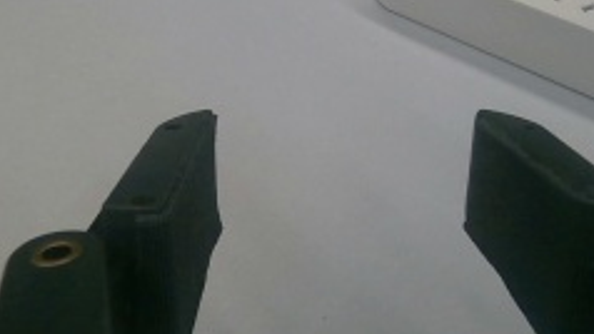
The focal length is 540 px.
(1) How far into the scene is pixel [141, 33], counting from the camera (meters)? Answer in JSON.
Solution: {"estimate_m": 0.242}
(2) How much more remote from the camera is pixel [465, 302] than pixel [128, 277] (meters)? Answer in JSON.
Solution: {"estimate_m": 0.100}
(3) What's the distance to pixel [350, 292] from the camera position (meters)? Answer in JSON.
Solution: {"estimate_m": 0.173}
